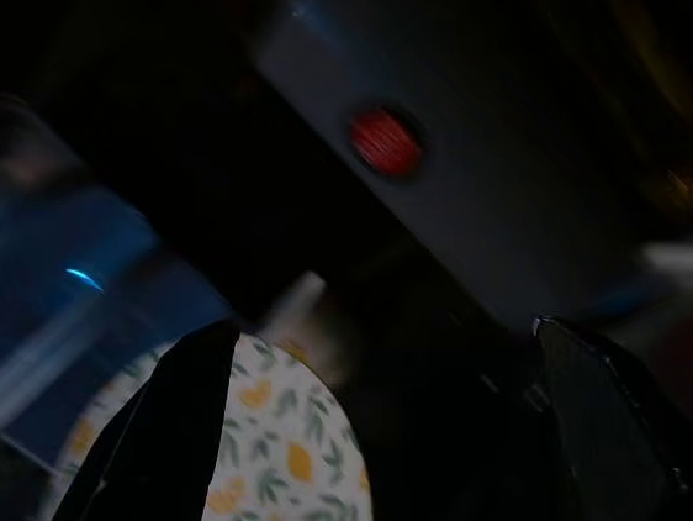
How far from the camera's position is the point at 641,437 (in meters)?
0.07

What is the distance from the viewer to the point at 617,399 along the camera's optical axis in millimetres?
77

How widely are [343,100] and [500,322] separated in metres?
0.17

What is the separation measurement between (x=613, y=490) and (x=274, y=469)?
0.22 metres

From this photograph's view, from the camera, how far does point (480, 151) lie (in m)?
0.27

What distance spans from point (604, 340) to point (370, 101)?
20.2 cm

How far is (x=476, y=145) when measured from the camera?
0.886 ft

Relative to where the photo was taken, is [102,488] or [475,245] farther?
[475,245]

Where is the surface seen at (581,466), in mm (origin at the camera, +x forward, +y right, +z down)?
(87, 41, 36)

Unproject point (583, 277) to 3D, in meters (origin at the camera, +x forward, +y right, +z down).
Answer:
(0.303, 0.145, 0.010)

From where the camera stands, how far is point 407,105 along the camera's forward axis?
260 mm

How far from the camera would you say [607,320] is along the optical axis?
306 mm

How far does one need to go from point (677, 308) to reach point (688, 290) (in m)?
0.01

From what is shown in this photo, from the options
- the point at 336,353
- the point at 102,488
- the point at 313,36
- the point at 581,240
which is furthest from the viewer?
the point at 336,353

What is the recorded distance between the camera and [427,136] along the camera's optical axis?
267 millimetres

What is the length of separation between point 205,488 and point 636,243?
310mm

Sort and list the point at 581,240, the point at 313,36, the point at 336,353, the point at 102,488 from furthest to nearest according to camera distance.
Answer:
the point at 336,353 > the point at 581,240 > the point at 313,36 > the point at 102,488

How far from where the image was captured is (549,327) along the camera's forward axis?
10.4cm

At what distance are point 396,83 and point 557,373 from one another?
0.19 m

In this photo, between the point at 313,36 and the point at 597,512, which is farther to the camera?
the point at 313,36

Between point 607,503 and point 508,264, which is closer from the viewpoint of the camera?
point 607,503

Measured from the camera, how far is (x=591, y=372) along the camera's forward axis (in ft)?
0.28

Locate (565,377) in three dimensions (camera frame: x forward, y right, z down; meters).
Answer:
(0.096, 0.042, 0.022)
